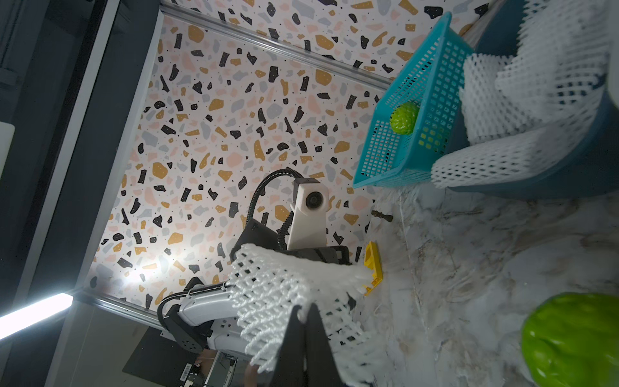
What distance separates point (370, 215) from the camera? 805 mm.
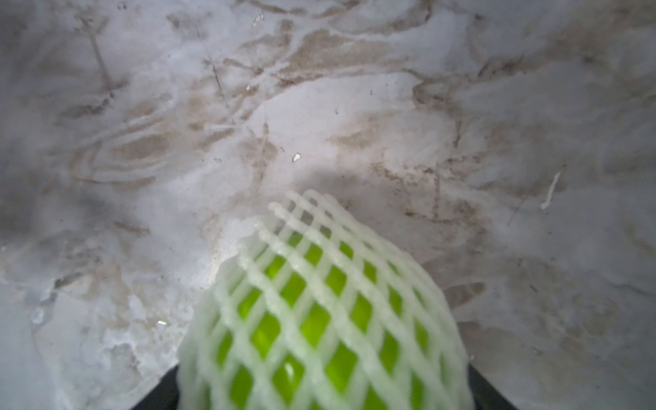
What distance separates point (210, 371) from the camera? 48 mm.
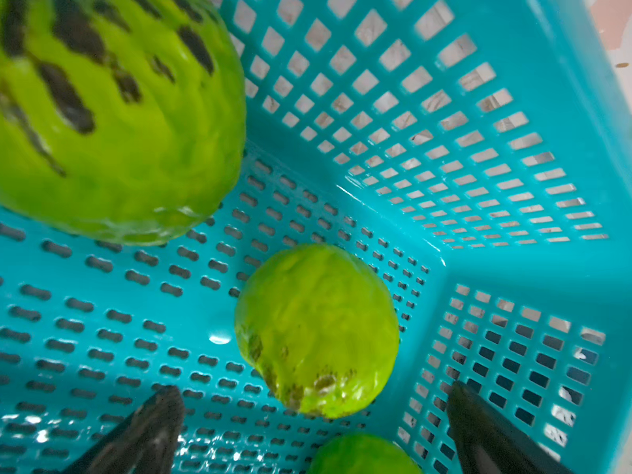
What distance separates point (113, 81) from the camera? 55 mm.
